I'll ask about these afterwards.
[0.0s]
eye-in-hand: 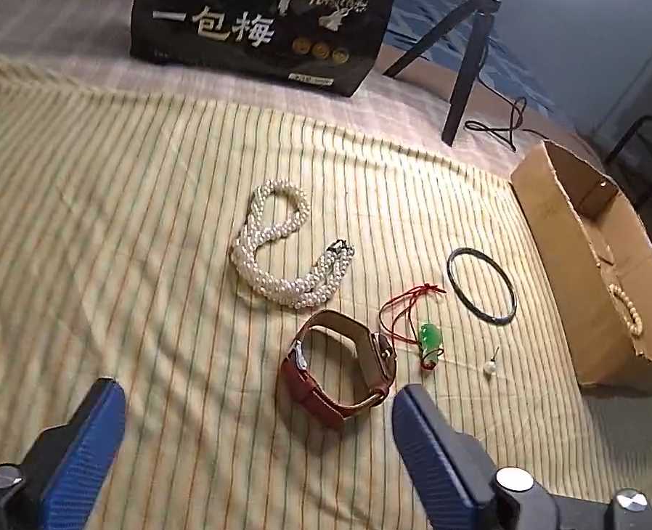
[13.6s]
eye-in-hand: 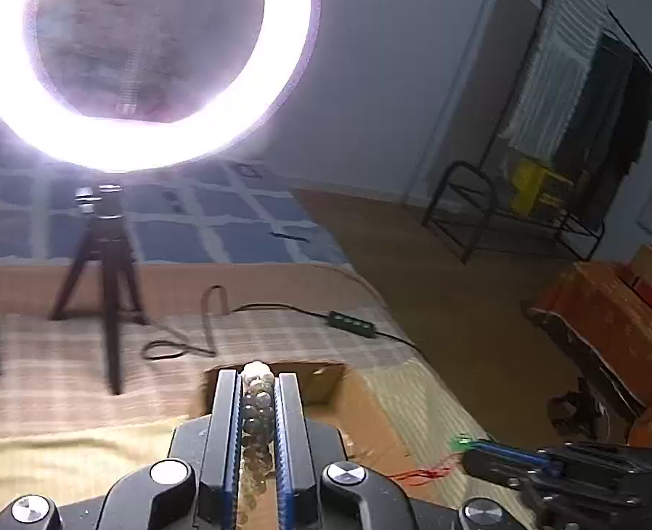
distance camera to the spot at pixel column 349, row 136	79.1 inches.
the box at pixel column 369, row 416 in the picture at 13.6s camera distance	17.0 inches.
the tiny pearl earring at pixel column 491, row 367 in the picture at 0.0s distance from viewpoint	11.5 inches.
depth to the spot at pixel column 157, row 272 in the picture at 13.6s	22.9 inches.
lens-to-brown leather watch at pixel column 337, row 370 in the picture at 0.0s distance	9.8 inches.
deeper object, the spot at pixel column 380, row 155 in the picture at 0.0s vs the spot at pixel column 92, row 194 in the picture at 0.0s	The spot at pixel column 380, row 155 in the picture at 0.0s.
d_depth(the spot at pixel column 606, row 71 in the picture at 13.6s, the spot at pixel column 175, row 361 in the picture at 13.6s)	53.5 inches.
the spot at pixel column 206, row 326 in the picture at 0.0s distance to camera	9.1 inches.
